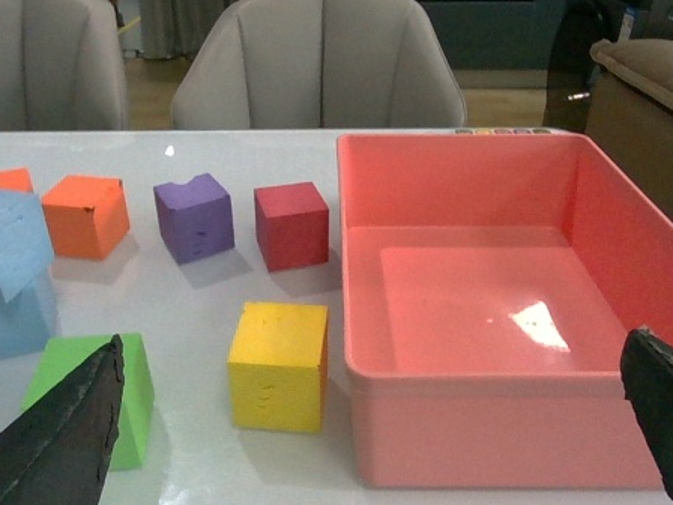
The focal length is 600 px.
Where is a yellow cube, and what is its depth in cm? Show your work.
Pixel: (278, 350)
Edge pixels: (273, 428), (280, 304)
Size in the image = √((280 - 273)² + (428 - 304)²) = 124 px
Actual size ≈ 8.3 cm
Distance = focal length · actual size / size in the image = 600 · 8.3 / 124 = 40.2 cm
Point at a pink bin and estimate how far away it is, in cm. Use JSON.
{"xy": [505, 260], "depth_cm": 57.5}
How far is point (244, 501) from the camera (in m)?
0.362
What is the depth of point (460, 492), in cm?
36.3
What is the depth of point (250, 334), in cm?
39.8
